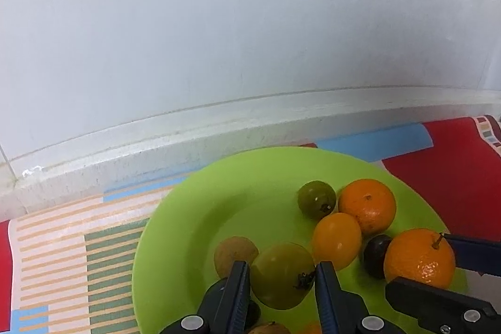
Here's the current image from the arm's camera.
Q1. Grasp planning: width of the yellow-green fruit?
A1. Approx. 2.5 centimetres.

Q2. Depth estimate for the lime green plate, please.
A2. Approx. 19.2 centimetres.

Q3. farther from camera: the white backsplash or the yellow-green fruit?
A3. The white backsplash.

